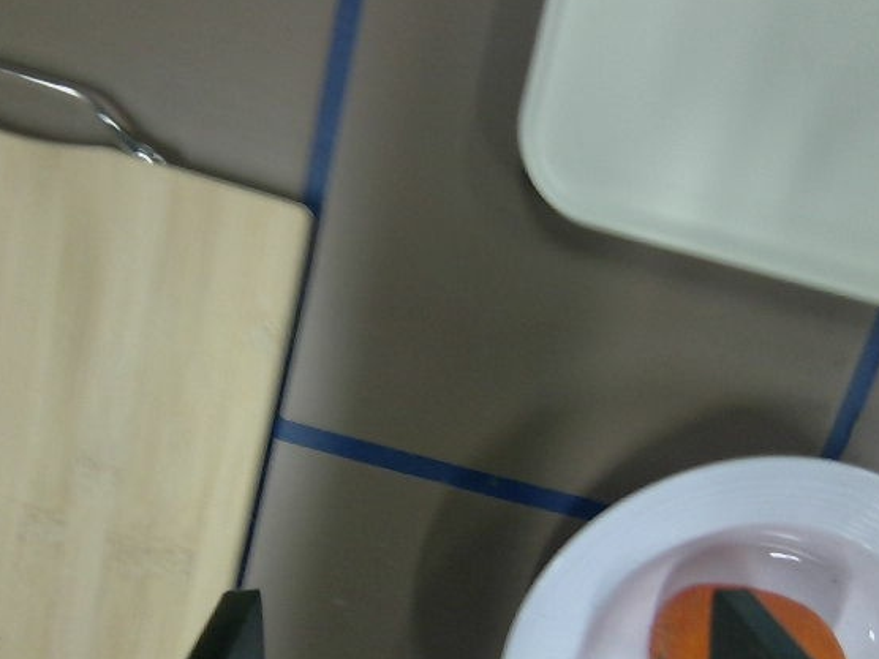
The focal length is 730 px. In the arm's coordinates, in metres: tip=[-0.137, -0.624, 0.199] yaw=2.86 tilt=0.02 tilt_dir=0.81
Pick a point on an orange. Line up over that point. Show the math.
Orange: pixel (680, 629)
Where the gripper would land: (454, 413)
Offset right in the image ≈ 0.098 m
Offset up in the image ≈ -0.090 m
Image right, in the arm's axes = (cos(yaw), sin(yaw)) = (cos(2.86), sin(2.86)) = (-0.961, 0.278)
Image up, in the arm's axes = (-sin(yaw), cos(yaw)) = (-0.278, -0.961)
Move = offset right × image right + offset up × image up = 0.098 × (-0.961, 0.278) + (-0.090) × (-0.278, -0.961) = (-0.069, 0.114) m
Goal = tip + move = (-0.137, -0.624) + (-0.069, 0.114) = (-0.206, -0.510) m
Length of the move = √((-0.069)² + 0.114²) = 0.133 m
Lined up before moving (within 0.02 m)? 0.133 ≥ 0.02, so no
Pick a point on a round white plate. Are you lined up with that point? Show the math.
Round white plate: pixel (821, 533)
Where the gripper would land: (454, 413)
Offset right in the image ≈ 0.164 m
Offset up in the image ≈ -0.052 m
Image right, in the arm's axes = (cos(yaw), sin(yaw)) = (cos(2.86), sin(2.86)) = (-0.961, 0.278)
Image up, in the arm's axes = (-sin(yaw), cos(yaw)) = (-0.278, -0.961)
Move = offset right × image right + offset up × image up = 0.164 × (-0.961, 0.278) + (-0.052) × (-0.278, -0.961) = (-0.143, 0.096) m
Goal = tip + move = (-0.137, -0.624) + (-0.143, 0.096) = (-0.280, -0.528) m
Length of the move = √((-0.143)² + 0.096²) = 0.172 m
Lined up (within 0.02 m)? 0.172 ≥ 0.02, so no
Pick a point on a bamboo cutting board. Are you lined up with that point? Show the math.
Bamboo cutting board: pixel (105, 296)
Where the gripper would land: (454, 413)
Offset right in the image ≈ -0.160 m
Offset up in the image ≈ 0.061 m
Image right, in the arm's axes = (cos(yaw), sin(yaw)) = (cos(2.86), sin(2.86)) = (-0.961, 0.278)
Image up, in the arm's axes = (-sin(yaw), cos(yaw)) = (-0.278, -0.961)
Move = offset right × image right + offset up × image up = -0.160 × (-0.961, 0.278) + 0.061 × (-0.278, -0.961) = (0.137, -0.103) m
Goal = tip + move = (-0.137, -0.624) + (0.137, -0.103) = (0.000, -0.727) m
Length of the move = √(0.137² + (-0.103)²) = 0.171 m
Lined up (within 0.02 m)? 0.171 ≥ 0.02, so no
